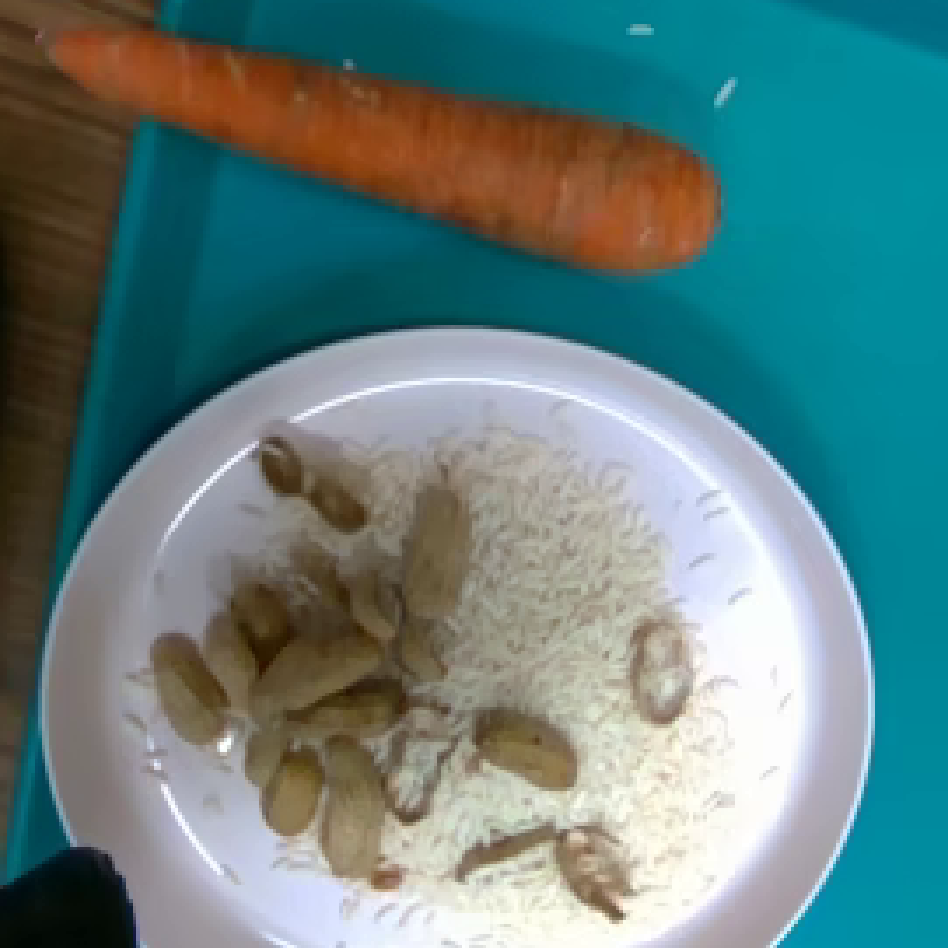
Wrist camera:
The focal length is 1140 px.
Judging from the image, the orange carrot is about 12.0 centimeters long.
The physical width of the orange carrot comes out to 2.1 centimeters.
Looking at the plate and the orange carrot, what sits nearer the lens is the orange carrot.
